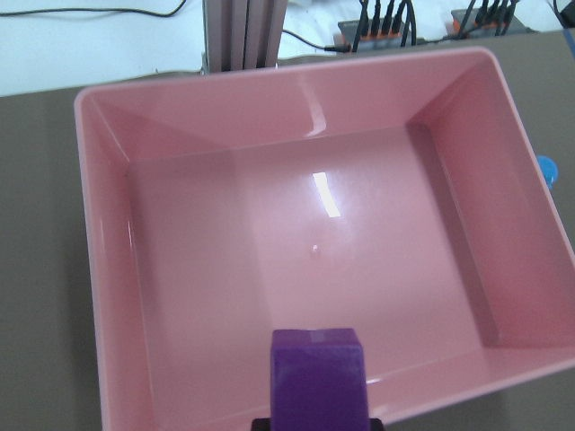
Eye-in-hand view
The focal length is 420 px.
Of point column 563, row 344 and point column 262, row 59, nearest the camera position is point column 563, row 344.
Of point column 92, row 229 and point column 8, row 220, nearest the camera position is point column 92, row 229.
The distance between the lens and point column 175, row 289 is 35 cm.
